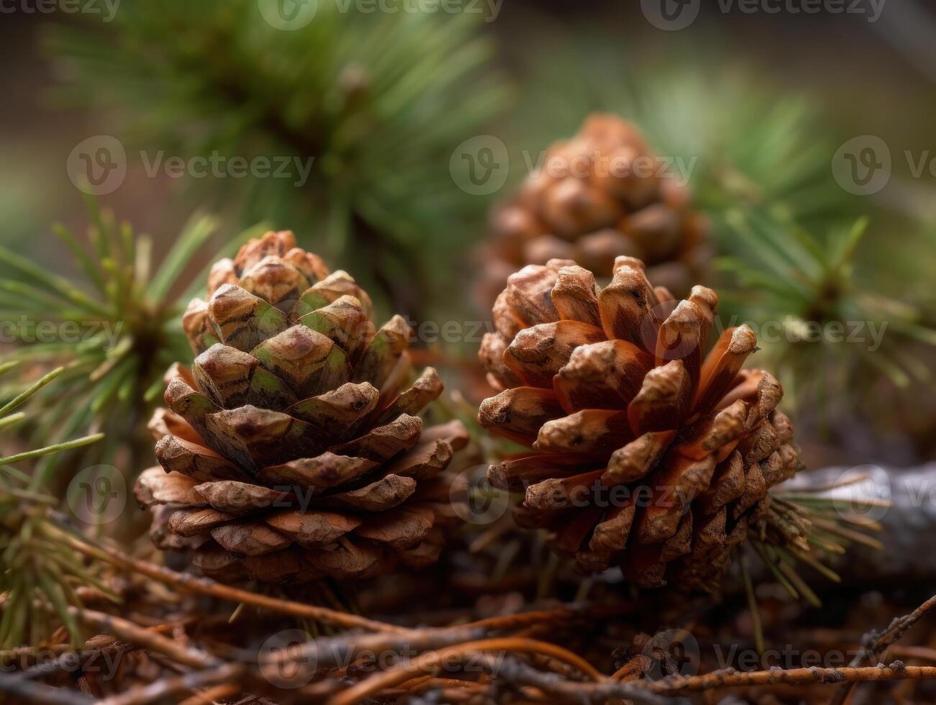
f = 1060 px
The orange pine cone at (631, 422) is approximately 6cm in width.
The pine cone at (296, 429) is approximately 6cm in width.
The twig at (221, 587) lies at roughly 18cm from the camera.
